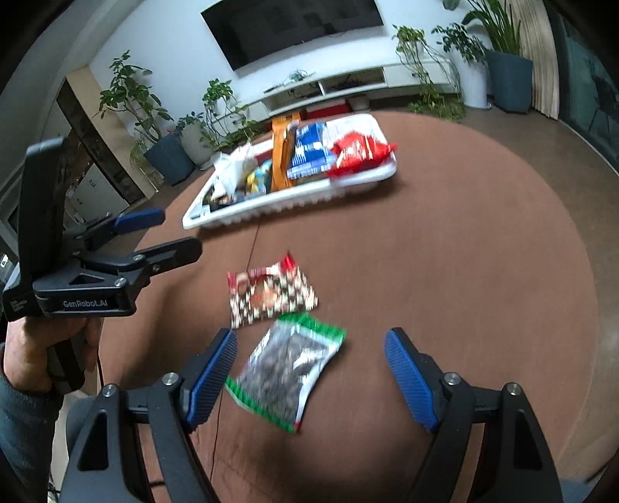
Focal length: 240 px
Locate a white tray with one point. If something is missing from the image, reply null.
294,197
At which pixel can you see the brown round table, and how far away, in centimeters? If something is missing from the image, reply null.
484,251, 13.9 cm
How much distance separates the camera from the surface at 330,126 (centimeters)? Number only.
31.2
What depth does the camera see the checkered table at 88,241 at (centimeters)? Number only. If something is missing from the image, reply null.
null
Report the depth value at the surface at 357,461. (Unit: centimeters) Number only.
9.3
